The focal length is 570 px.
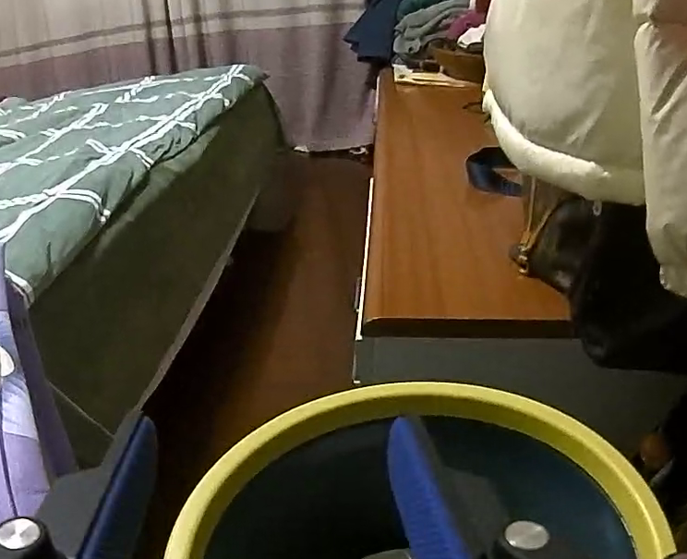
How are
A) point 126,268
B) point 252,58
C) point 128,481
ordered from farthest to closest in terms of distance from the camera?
point 252,58
point 126,268
point 128,481

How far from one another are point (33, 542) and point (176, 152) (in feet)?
4.197

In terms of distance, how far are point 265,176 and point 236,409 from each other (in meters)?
0.884

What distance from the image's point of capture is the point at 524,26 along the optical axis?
30.7 cm

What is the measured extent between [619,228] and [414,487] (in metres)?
0.305

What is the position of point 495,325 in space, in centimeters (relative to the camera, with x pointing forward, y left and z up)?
(58.2, -16.1, -4.8)

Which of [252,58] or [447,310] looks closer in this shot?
[447,310]

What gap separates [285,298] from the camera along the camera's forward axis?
175.8cm

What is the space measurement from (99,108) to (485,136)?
3.815 feet

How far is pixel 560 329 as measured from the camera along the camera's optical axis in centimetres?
57.0

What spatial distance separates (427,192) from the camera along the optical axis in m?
0.894

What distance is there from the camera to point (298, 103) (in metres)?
2.731

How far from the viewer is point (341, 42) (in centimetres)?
258.9

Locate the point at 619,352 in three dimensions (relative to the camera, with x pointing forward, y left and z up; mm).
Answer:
(380, -204, -52)

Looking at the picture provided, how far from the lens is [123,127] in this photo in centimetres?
132.6

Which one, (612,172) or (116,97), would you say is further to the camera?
(116,97)

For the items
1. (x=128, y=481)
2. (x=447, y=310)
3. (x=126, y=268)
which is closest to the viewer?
(x=128, y=481)

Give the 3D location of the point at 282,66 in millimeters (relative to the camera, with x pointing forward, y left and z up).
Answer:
(2657, 283, 1054)

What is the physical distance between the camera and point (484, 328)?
58.3 cm

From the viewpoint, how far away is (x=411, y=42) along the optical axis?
190.3 centimetres

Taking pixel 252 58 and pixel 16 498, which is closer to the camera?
pixel 16 498

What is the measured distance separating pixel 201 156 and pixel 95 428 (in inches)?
31.00

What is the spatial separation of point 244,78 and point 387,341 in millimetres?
1521
